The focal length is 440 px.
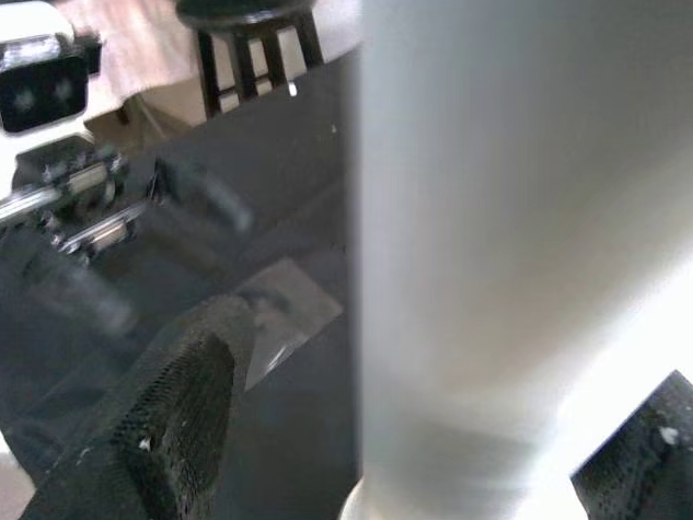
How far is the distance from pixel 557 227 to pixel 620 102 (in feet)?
0.056

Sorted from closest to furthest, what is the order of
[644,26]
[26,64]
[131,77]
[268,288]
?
[644,26] < [26,64] < [268,288] < [131,77]

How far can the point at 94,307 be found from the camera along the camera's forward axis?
0.186m

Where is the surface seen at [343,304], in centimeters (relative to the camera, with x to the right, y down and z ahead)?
(-0.2, 3.1, 30.7)

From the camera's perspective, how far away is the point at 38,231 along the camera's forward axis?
210mm

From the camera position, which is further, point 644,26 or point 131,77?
point 131,77

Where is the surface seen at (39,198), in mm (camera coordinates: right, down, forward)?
(-145, -29, 209)

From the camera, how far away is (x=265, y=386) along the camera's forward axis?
269 mm

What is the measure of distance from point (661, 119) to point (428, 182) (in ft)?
0.095

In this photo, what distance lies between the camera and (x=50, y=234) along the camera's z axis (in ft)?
0.695

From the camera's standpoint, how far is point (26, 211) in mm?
207

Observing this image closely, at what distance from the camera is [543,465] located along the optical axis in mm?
72

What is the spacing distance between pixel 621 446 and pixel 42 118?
0.856 ft

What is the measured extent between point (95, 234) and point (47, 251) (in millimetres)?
25

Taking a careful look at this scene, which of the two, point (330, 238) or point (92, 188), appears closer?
point (92, 188)

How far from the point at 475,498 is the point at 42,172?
0.743 feet

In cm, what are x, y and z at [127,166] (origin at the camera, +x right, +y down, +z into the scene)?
(-11.5, -4.9, 23.2)

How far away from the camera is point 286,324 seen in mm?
300

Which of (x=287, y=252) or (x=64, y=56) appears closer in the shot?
(x=64, y=56)

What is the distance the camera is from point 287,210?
0.373 meters

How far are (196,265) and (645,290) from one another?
1.029 feet

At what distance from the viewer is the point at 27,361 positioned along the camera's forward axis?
0.940 feet

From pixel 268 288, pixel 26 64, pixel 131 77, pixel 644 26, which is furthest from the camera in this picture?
pixel 131 77
